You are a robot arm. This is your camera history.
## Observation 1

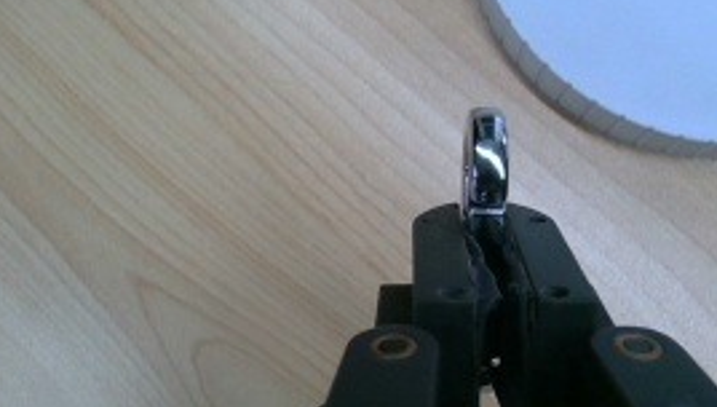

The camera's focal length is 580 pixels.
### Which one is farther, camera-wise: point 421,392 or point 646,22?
point 646,22

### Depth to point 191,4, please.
21.9 cm

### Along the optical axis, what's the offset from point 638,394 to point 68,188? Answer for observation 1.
15.0 cm

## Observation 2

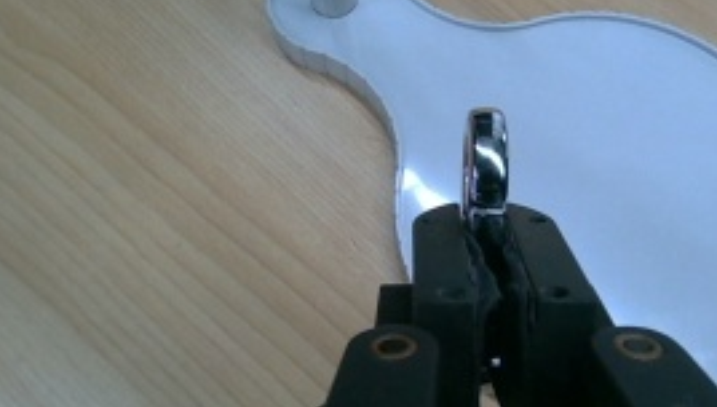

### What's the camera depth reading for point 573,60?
23.6 cm

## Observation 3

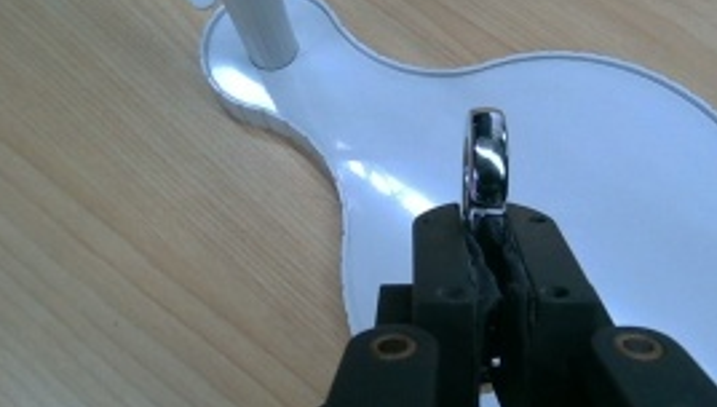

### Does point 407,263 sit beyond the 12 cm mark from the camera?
yep

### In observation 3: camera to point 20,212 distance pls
24.6 cm

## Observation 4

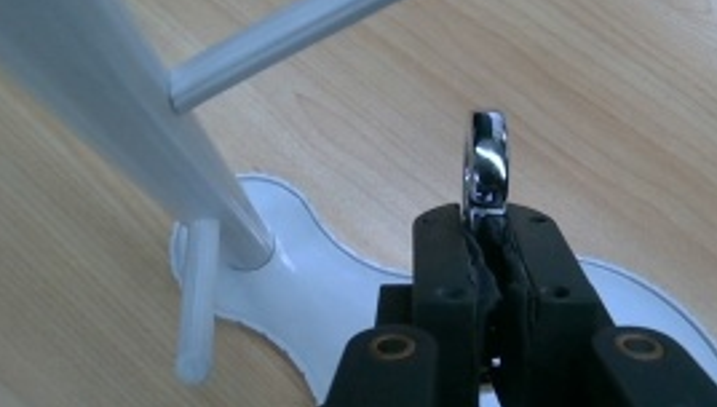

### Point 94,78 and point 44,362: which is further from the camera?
point 44,362

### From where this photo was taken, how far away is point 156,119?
11.1 cm

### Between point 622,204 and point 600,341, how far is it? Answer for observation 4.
19.7 cm

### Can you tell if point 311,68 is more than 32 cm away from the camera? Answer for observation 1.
nope

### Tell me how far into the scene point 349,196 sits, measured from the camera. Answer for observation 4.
24.9 cm

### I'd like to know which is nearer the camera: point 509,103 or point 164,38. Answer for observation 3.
point 509,103

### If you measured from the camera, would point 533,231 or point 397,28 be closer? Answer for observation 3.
point 533,231

